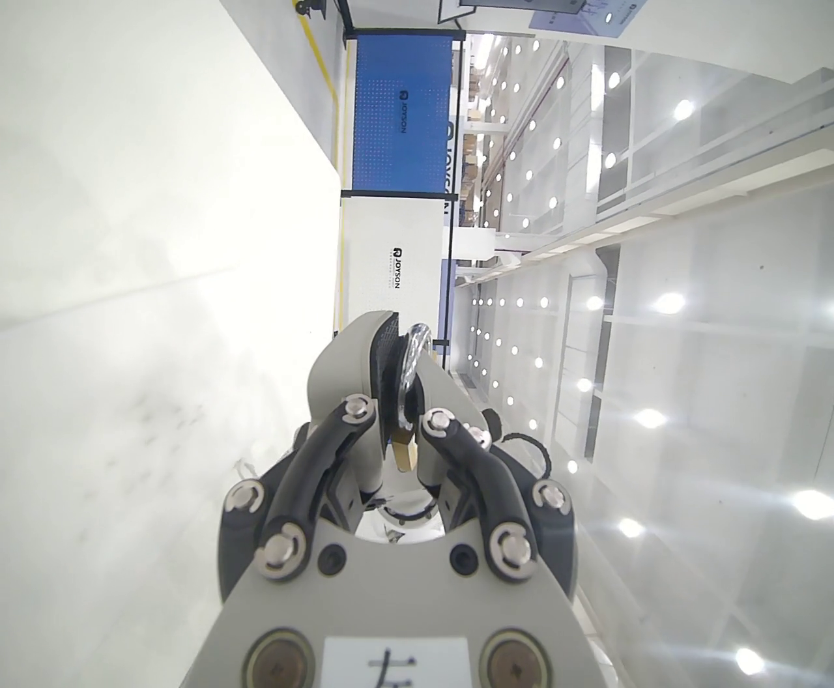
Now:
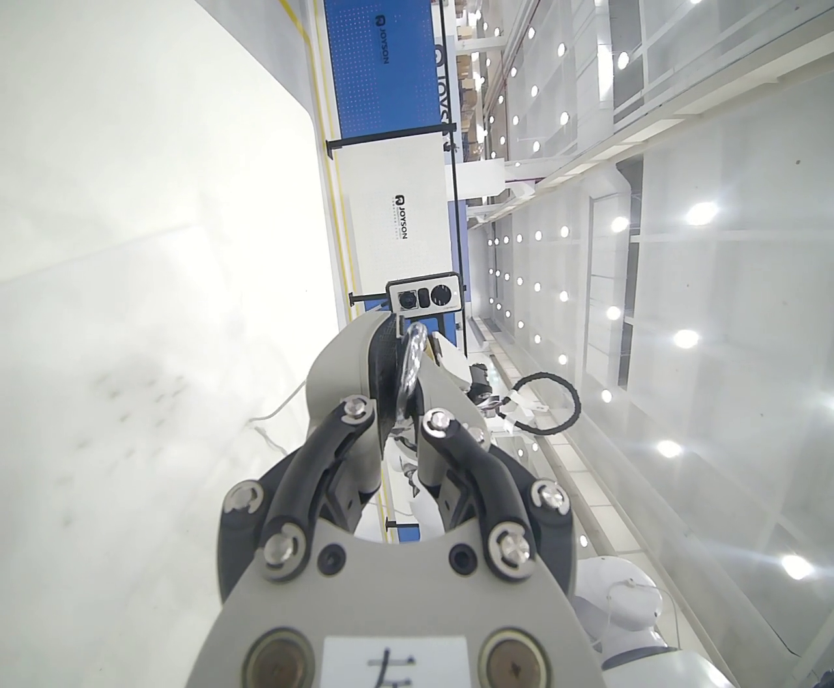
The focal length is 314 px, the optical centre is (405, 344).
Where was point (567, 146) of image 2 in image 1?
[553, 227]
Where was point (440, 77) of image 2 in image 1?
[448, 149]
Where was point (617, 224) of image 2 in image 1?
[592, 302]
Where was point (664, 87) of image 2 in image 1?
[644, 188]
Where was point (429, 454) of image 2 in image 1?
on the gripper
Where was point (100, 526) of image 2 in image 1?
[107, 546]
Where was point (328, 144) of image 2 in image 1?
[341, 194]
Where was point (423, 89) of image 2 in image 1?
[433, 160]
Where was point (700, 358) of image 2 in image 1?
[664, 439]
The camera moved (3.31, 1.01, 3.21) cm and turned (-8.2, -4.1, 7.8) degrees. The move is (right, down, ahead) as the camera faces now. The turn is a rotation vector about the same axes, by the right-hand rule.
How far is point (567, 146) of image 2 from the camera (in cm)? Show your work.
Same point in image 1: (553, 227)
Lens distortion: small
With the camera's turn undone = (553, 227) rotated by (8.2, 4.1, -7.8) degrees = (571, 143)
Parallax in x = 571 - 567 = 4 px, too small to triangulate
Depth by eye ~ 497.7 cm
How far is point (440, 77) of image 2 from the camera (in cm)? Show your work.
Same point in image 1: (448, 149)
Lens distortion: too large to triangulate
Depth by eye ~ 216.2 cm
